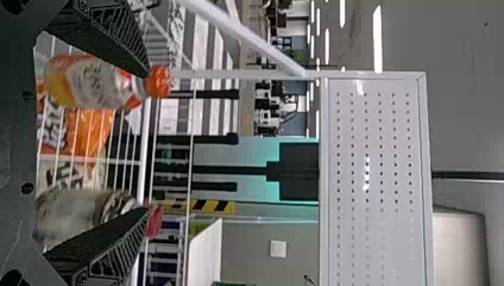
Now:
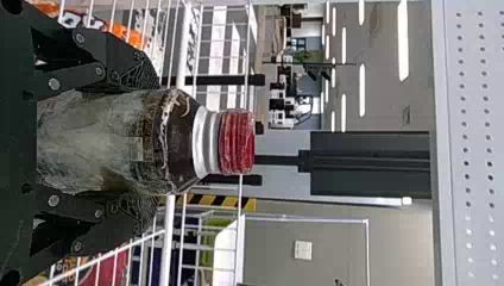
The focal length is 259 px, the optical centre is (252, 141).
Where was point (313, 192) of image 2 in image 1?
[282, 198]
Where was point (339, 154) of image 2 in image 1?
[302, 164]
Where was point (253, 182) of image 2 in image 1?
[229, 189]
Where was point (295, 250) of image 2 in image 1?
[271, 249]
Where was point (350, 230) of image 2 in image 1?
hidden
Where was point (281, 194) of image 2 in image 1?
[258, 197]
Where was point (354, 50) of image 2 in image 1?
[336, 51]
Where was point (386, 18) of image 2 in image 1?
[364, 23]
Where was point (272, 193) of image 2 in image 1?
[248, 198]
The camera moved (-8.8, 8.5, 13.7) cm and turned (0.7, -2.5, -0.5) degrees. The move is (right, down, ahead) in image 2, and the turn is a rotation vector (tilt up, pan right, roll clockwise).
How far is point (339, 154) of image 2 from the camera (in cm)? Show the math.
Match in image 1: (302, 164)
Lens distortion: small
With the camera's turn undone = (302, 164) rotated by (-0.7, 2.5, 0.5) degrees = (314, 168)
Parallax in x = 314 - 339 = -25 px
Pixels from centre = 314 - 252 = 62 px
Depth = (focal length × move right - pixels from centre × move ahead) / parallax = (259 × (-8.8) - 62 × 13.7) / (-25) = (-2279.2 - 849.4) / (-25) = -3128.6 / (-25) = 125.1 cm
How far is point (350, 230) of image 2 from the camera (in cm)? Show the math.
Match in image 1: hidden, so can't triangulate
Estimated depth ≈ 185.6 cm
